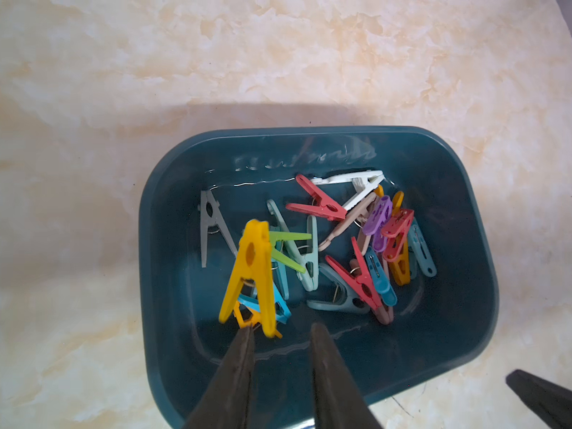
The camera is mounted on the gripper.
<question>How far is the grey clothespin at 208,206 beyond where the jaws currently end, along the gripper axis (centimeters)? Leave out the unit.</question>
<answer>10.6</answer>
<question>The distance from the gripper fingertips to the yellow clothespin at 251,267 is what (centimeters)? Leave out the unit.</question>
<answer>3.6</answer>
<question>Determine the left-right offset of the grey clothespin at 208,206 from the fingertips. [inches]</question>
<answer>left by 2.1</answer>
